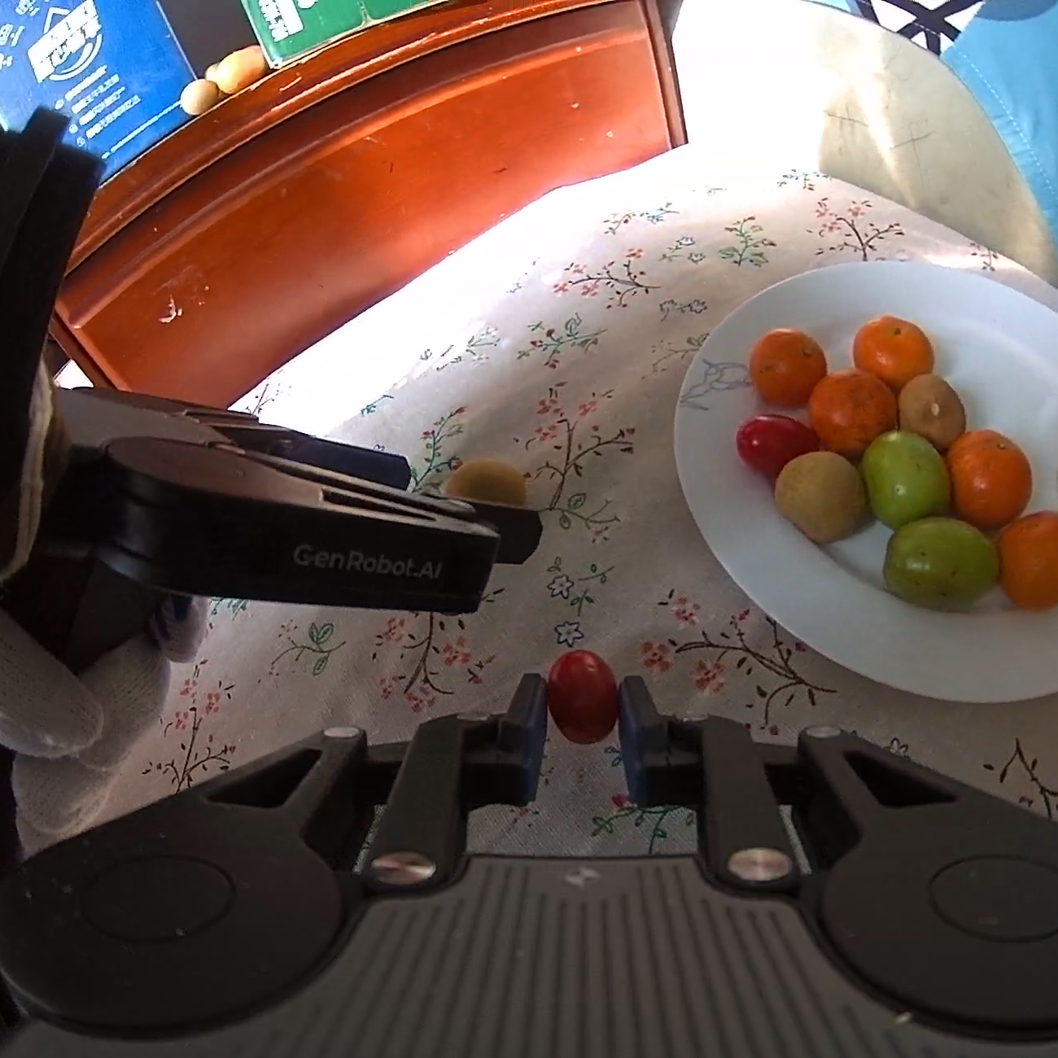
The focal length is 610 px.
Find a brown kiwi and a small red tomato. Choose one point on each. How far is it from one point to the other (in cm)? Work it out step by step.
Brown kiwi: pixel (929, 405), depth ≈ 17.5 cm
Small red tomato: pixel (581, 684), depth ≈ 12.8 cm
Offset across the image ≈ 14.0 cm
Depth offset = 17.5 - 12.8 = 4.7 cm
Straight-line distance = √(offset across the image² + depth offset²) = √(14.0² + 4.7²) = 14.8 cm
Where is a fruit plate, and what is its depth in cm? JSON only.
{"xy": [1029, 376], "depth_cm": 19.4}
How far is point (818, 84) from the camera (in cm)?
26.2
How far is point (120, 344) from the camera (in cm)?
27.5
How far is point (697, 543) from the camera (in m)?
0.203
